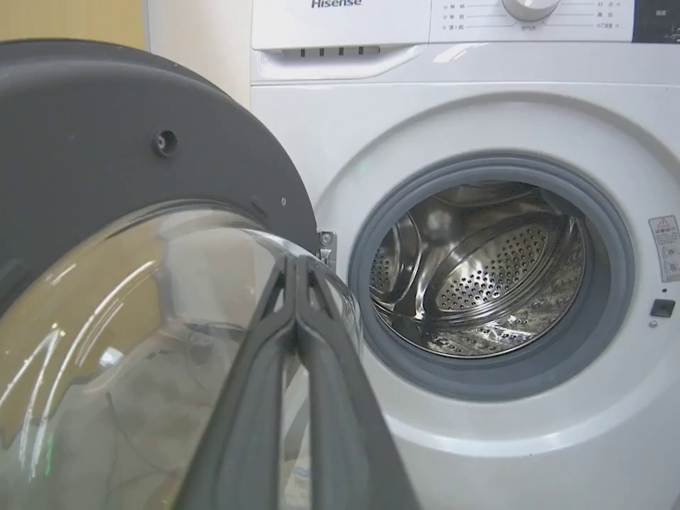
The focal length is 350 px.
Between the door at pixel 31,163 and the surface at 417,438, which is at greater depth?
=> It's the surface at 417,438.
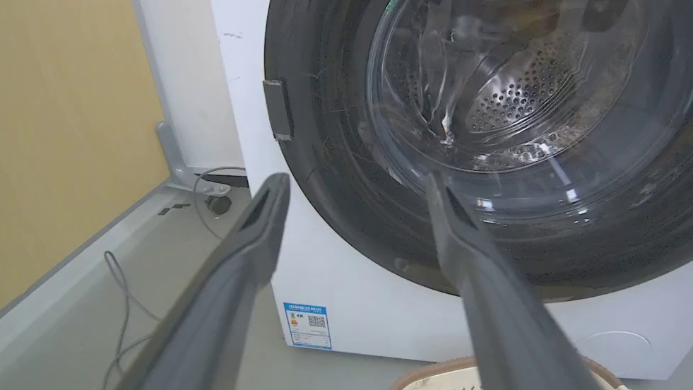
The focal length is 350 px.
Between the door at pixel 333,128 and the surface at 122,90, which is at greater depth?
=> It's the surface at 122,90.
